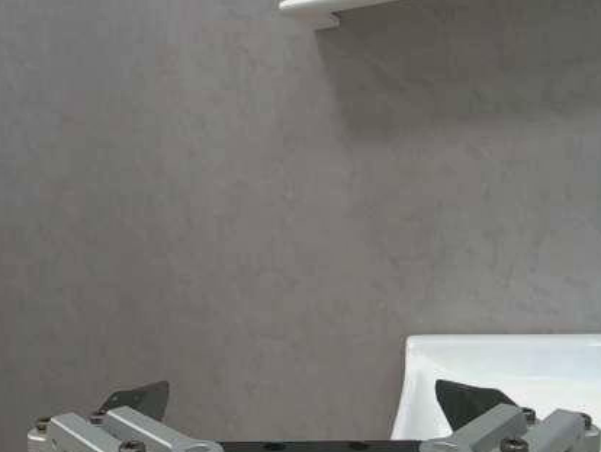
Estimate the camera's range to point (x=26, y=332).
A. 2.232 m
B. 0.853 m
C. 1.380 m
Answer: B
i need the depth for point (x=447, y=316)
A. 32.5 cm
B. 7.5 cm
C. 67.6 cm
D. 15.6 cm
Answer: C
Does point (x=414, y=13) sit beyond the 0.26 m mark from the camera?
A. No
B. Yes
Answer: B
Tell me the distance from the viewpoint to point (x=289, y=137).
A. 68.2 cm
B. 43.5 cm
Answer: A
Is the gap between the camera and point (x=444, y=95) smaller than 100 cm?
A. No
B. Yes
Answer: B
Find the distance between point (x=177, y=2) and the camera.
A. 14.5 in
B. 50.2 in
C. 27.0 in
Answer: C
